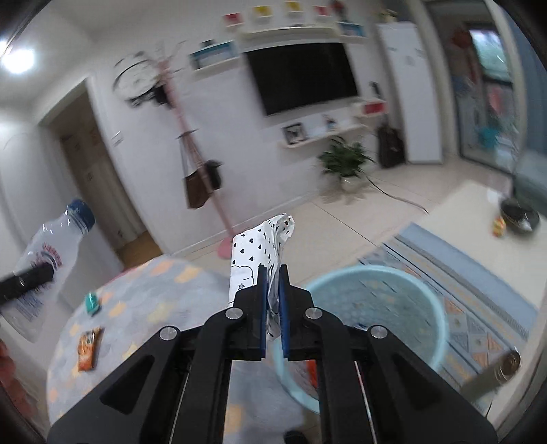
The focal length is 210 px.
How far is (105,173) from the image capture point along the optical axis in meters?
2.391

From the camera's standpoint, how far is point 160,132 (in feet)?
4.650

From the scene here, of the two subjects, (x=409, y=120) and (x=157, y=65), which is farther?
(x=409, y=120)

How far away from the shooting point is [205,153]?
162.0 centimetres

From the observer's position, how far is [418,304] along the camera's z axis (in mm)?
275

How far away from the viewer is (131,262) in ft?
7.264

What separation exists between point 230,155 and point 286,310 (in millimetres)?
1762

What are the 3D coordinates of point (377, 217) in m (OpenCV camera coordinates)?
(0.815, -0.043, 1.501)

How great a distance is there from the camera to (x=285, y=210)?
201.8cm

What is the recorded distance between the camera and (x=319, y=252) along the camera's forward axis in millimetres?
1407

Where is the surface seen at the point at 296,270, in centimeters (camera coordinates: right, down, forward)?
(15.2, 31.0, 133.0)

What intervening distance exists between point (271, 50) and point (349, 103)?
957mm

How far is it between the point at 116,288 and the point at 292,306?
1.700 ft

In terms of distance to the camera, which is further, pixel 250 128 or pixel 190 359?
pixel 250 128

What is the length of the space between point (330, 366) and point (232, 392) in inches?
7.54

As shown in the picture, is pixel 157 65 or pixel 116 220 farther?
pixel 116 220

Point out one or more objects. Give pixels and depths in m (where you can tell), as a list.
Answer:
- light blue basket (421, 301): 0.267 m
- low table (479, 212)

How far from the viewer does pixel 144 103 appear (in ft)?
4.145
